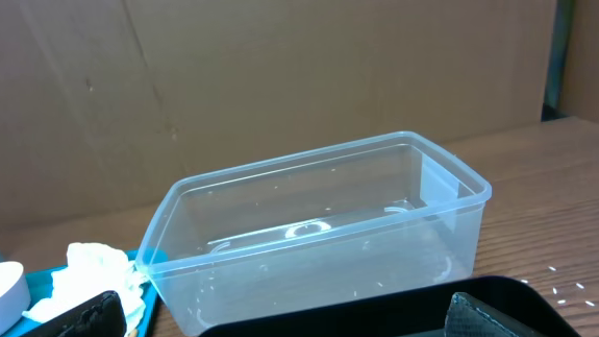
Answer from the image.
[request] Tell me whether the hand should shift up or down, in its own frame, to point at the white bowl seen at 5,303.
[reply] down
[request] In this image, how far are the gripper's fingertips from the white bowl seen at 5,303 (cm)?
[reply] about 41.5 centimetres
